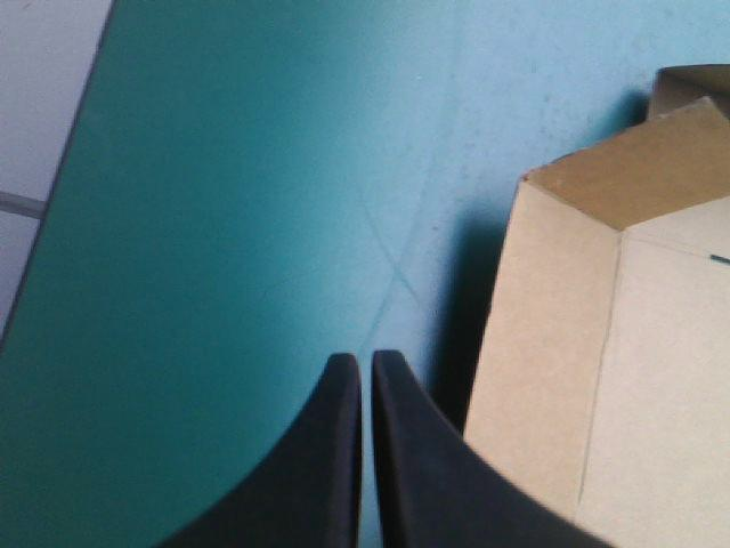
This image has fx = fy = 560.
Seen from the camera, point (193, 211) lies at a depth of 31.1 centimeters.
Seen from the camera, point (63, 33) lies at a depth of 30.9 centimeters.
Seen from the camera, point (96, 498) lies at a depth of 28.7 centimeters.
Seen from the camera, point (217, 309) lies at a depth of 30.7 centimeters.
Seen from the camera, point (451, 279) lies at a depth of 32.7 centimeters.
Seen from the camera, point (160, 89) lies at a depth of 31.6 centimeters.
